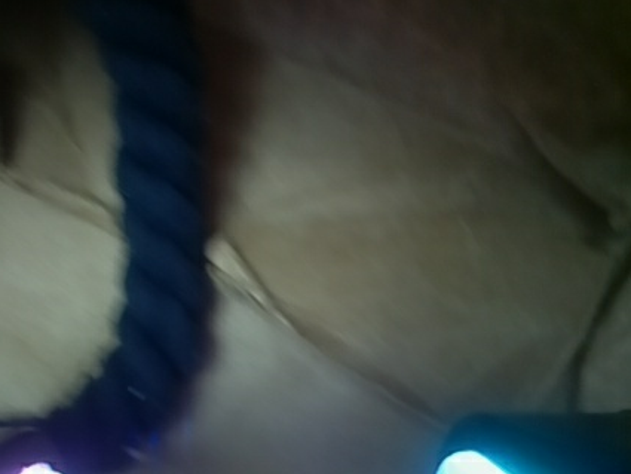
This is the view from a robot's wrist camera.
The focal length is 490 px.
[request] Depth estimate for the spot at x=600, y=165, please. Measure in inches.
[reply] 4.5
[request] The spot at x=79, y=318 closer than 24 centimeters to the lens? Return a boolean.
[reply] true
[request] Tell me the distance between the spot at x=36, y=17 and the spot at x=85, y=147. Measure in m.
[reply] 0.033
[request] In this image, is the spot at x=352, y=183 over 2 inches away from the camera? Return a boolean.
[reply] true
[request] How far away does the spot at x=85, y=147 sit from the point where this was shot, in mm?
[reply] 101
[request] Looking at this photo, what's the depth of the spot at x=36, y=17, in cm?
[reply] 10.3
